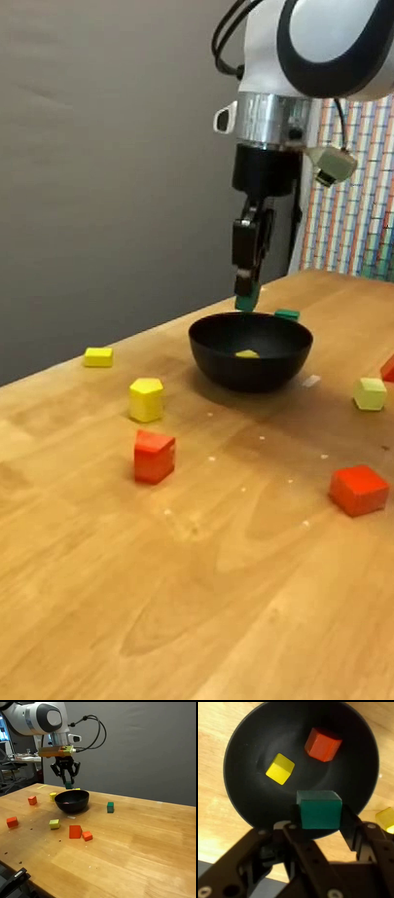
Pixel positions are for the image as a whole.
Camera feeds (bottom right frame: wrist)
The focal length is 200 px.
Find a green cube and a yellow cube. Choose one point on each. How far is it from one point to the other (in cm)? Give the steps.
Green cube: at (321, 815), depth ≈ 15.7 cm
Yellow cube: at (280, 768), depth ≈ 25.6 cm
Offset in the image plane ≈ 6.3 cm
Depth offset = 25.6 - 15.7 = 9.9 cm
Distance = √(offset in the image plane² + depth offset²) = √(6.3² + 9.9²) = 11.7 cm
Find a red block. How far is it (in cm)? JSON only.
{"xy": [323, 745], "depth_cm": 22.8}
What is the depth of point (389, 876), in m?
0.077
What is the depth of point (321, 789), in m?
0.289
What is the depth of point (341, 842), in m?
0.346
